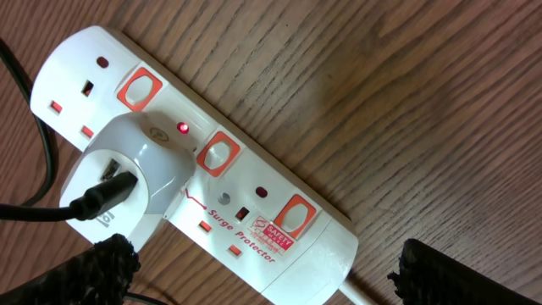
depth of the spot at (506, 152) (cm): 15.0
depth separation the spot at (332, 146) to the spot at (41, 197) (cm): 4.0
the spot at (308, 117) z-depth (cm): 16.0
